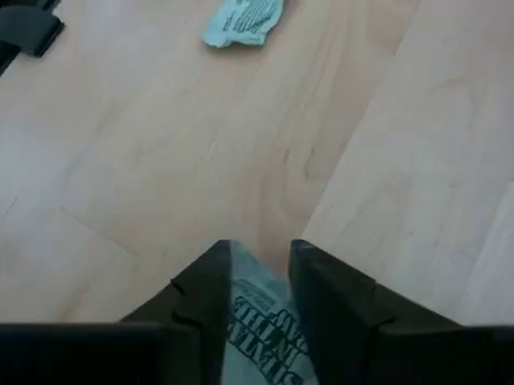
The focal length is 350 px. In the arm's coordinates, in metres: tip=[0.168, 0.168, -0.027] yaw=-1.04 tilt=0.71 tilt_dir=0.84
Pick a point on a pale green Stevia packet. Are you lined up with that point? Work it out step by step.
Pale green Stevia packet: at (242, 20)
Where the gripper would land if it went straight down: (259, 252)
Error right in the image: about 0.000 m
Error up in the image: about 0.072 m
Image right, in the arm's axes = (cos(yaw), sin(yaw)) = (cos(-1.04), sin(-1.04)) = (0.506, -0.862)
Image up, in the arm's axes = (-sin(yaw), cos(yaw)) = (0.862, 0.506)
Move = error right * image right + error up * image up = 0.000 * (0.506, -0.862) + 0.072 * (0.862, 0.506) = (0.062, 0.036) m
New position = tip + move = (0.168, 0.168) + (0.062, 0.036) = (0.230, 0.204) m
Distance to move = sqrt(0.062^2 + 0.036^2) = 0.072 m
Lined up (within 0.02 m)? 0.072 >= 0.02, so no
